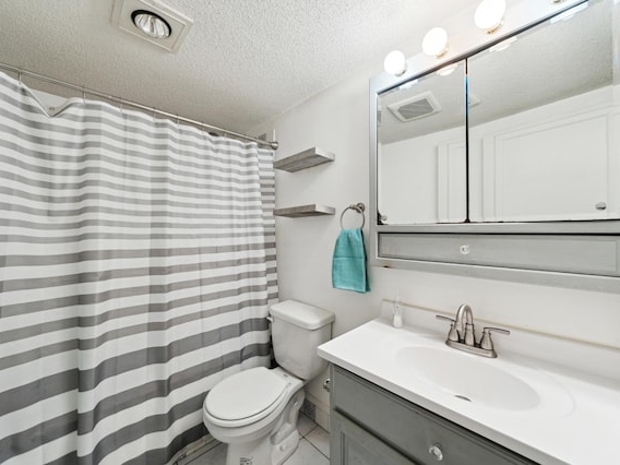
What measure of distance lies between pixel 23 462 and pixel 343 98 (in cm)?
222

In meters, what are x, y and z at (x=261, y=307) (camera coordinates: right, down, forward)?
(-0.34, 0.52, 1.68)

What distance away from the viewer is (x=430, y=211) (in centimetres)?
104

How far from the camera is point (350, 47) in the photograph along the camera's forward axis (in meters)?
1.20

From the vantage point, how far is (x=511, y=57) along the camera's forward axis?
863 mm

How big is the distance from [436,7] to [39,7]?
5.27ft

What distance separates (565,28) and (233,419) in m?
1.91

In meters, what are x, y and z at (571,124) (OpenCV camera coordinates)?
(0.82, -0.34, 0.75)

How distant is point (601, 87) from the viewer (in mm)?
707

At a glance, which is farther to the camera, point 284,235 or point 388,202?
point 284,235

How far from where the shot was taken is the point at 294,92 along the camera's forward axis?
5.15 feet

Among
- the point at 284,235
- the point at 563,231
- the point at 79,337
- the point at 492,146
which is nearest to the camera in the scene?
the point at 563,231

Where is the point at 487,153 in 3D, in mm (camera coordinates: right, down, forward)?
(670, -300, 909)

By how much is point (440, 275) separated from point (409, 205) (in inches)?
13.3

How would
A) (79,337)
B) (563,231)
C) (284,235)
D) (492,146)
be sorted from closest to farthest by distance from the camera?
1. (563,231)
2. (492,146)
3. (79,337)
4. (284,235)

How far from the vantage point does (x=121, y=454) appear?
3.74 ft

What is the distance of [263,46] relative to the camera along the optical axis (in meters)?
1.18

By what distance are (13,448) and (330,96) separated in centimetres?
220

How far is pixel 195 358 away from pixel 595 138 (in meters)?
1.94

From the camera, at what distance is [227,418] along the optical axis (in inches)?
42.5

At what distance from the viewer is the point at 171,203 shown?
1.37 m

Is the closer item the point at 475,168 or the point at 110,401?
the point at 475,168

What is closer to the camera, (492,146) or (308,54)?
(492,146)
